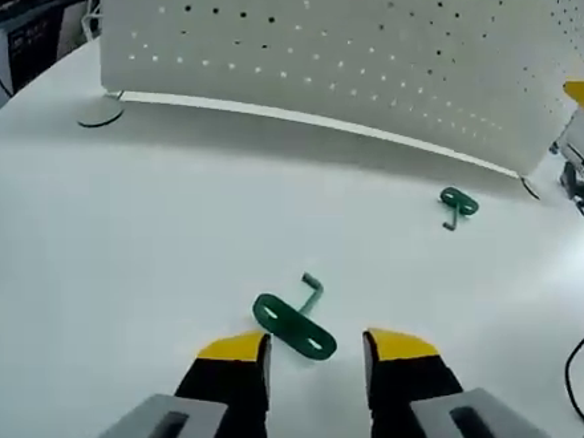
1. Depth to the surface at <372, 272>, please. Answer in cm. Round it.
18
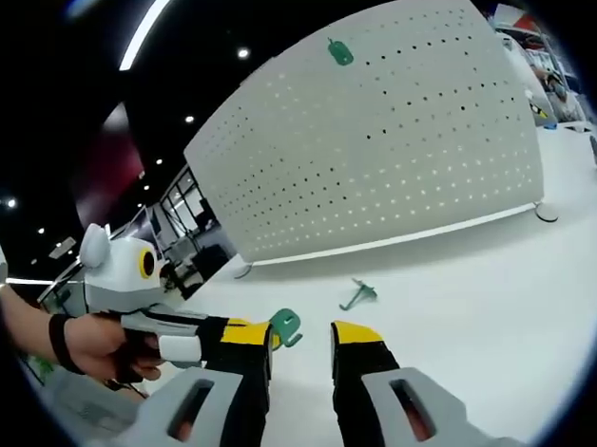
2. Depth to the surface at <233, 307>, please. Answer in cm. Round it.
37
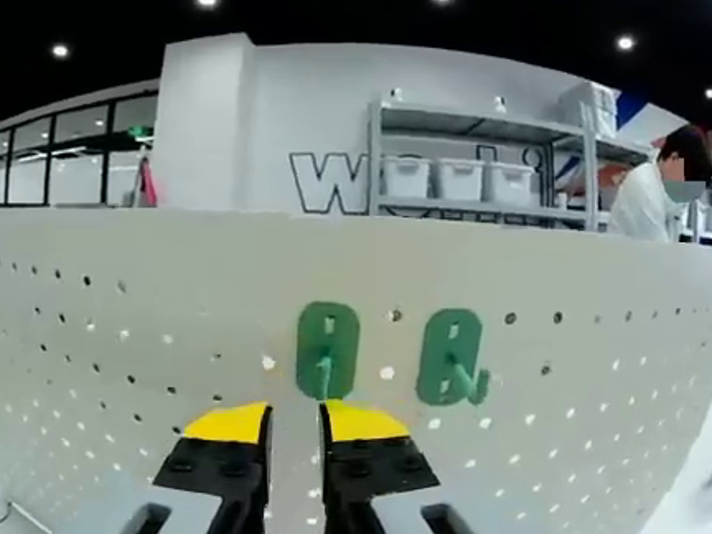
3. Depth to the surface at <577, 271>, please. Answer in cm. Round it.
14
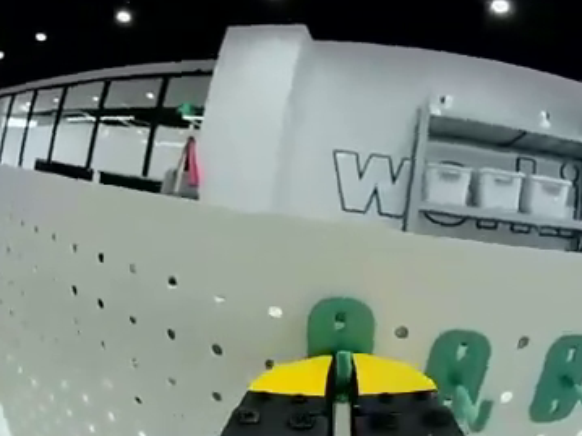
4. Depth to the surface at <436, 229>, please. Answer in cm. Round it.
227
